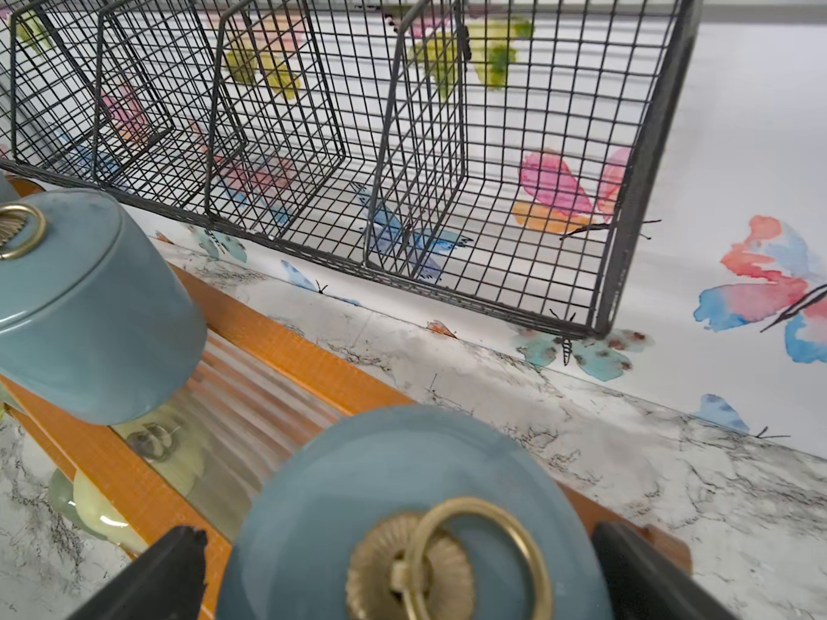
Centering the tool tip on the pale blue canister at pixel column 60, row 298 calls for a sideways translation of 123 millimeters left.
In the camera picture, the jaws need to travel toward the pale blue canister at pixel column 60, row 298 by going up.
